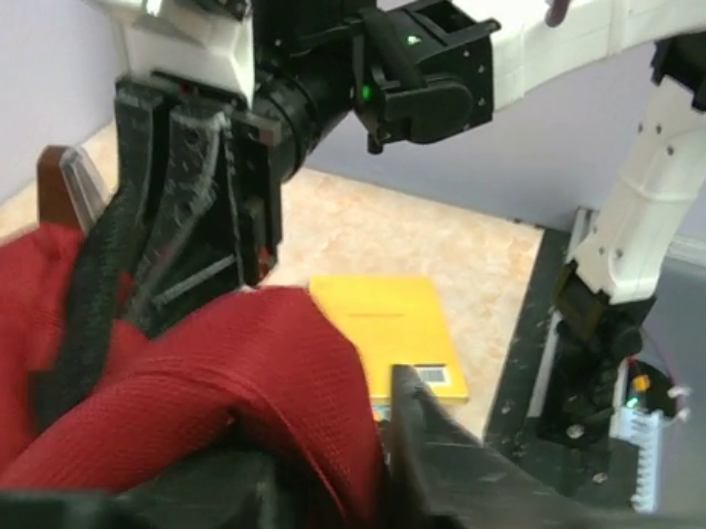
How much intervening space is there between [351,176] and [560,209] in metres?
0.320

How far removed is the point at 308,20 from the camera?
328 millimetres

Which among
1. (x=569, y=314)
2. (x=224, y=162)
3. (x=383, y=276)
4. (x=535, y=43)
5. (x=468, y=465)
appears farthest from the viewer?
(x=383, y=276)

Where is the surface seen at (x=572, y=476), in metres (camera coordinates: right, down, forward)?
(0.211, 0.204, 0.624)

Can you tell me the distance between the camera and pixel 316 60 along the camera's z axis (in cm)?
35.5

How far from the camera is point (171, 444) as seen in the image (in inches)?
3.49

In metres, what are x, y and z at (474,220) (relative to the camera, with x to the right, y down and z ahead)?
(0.169, -0.061, 0.925)

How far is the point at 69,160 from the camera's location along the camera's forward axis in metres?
0.646

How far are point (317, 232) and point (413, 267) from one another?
5.56 inches

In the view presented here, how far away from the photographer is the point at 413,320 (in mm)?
732

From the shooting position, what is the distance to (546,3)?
38.5 centimetres

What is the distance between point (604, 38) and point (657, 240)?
22.0cm

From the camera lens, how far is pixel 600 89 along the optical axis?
33.29 inches

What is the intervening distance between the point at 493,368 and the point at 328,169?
0.465 meters

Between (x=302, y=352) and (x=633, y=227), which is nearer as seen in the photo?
(x=302, y=352)

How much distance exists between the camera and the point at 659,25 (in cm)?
41.5

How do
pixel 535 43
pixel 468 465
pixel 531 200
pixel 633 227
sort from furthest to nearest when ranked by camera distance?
1. pixel 531 200
2. pixel 633 227
3. pixel 535 43
4. pixel 468 465

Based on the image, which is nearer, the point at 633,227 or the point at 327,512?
the point at 327,512

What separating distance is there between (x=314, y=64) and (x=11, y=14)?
684mm

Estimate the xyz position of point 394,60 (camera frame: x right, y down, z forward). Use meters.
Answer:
(0.021, -0.107, 0.353)

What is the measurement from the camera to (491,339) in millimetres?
760

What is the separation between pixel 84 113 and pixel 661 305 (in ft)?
2.862

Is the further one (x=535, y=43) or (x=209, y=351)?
(x=535, y=43)
